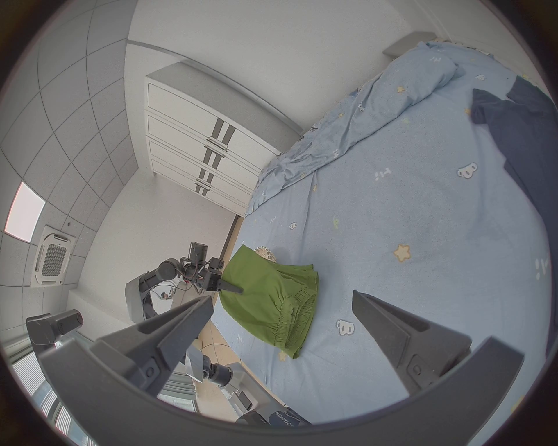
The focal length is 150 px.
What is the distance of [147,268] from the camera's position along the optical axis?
2.51 metres

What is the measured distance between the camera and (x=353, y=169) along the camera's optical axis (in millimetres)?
485

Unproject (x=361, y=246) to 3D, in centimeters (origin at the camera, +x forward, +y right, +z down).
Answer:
(34.4, 20.7, 5.6)

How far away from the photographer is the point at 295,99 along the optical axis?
1247 mm

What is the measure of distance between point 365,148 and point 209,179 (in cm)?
193.2

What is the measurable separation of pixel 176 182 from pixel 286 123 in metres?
1.91

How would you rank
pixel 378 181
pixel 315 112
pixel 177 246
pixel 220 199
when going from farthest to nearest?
pixel 177 246, pixel 220 199, pixel 315 112, pixel 378 181

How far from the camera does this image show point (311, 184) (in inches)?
26.72

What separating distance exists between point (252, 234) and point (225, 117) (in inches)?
39.75

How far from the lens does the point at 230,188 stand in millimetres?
1988

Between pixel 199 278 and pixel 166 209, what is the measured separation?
352.0 cm

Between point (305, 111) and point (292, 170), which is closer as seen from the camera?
point (292, 170)

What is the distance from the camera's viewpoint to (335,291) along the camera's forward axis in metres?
0.34

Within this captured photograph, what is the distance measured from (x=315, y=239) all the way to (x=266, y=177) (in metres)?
0.84

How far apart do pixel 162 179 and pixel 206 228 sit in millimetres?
1651

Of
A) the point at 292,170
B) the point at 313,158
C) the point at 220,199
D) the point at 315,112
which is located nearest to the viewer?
the point at 313,158

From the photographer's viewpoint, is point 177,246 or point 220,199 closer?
point 220,199

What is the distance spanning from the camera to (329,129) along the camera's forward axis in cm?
64.4

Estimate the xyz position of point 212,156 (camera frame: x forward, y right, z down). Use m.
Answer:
(1.516, -0.740, -0.745)

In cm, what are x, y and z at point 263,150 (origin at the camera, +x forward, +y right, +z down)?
(133.7, -14.1, -68.8)

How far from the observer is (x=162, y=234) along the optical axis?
2.83m

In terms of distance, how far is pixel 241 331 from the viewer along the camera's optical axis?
59.9 centimetres

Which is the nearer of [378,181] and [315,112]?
[378,181]
